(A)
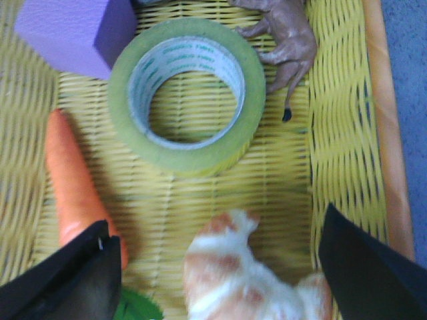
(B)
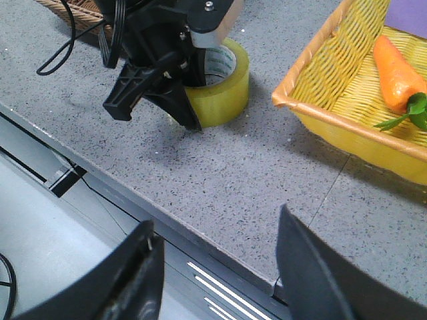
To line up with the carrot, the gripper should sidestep right.
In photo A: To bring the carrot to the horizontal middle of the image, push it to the right.
